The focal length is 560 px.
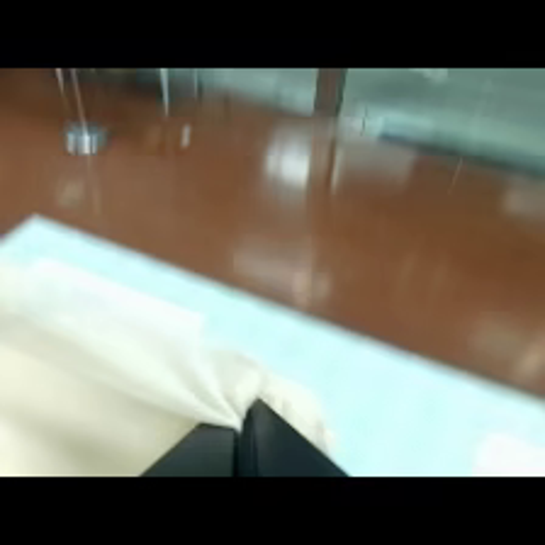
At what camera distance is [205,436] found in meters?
0.15

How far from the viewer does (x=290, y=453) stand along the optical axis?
143 mm
